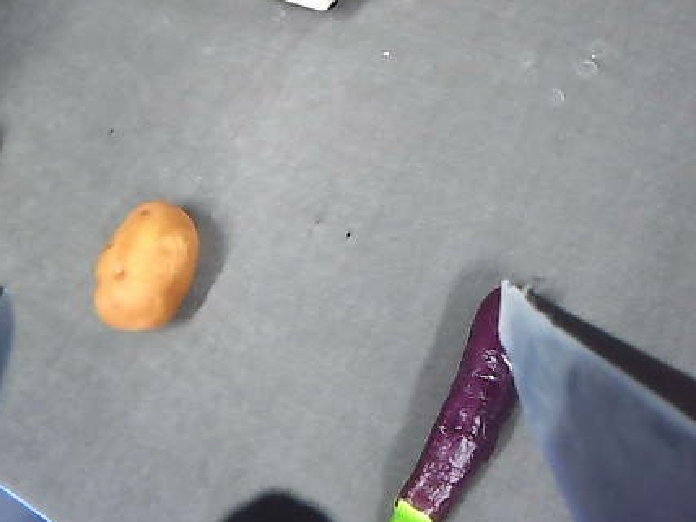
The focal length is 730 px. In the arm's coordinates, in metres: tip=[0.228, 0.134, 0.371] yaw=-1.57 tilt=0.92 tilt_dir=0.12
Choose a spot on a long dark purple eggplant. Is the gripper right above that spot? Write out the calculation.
Long dark purple eggplant: at (465, 418)
Going straight down, the gripper lands at: (350, 513)
Error right in the image ≈ 0.070 m
Error up in the image ≈ 0.045 m
Image right, in the arm's axes = (cos(yaw), sin(yaw)) = (cos(-1.57), sin(-1.57)) = (0.001, -1.000)
Image up, in the arm's axes = (-sin(yaw), cos(yaw)) = (1.000, 0.001)
Move = error right × image right + error up × image up = 0.070 × (0.001, -1.000) + 0.045 × (1.000, 0.001) = (0.045, -0.070) m
New position = tip + move = (0.228, 0.134) + (0.045, -0.070) = (0.273, 0.064) m
Distance to move = √(0.045² + (-0.070)²) = 0.083 m
Lined up (within 0.02 m)? 0.083 ≥ 0.02, so no
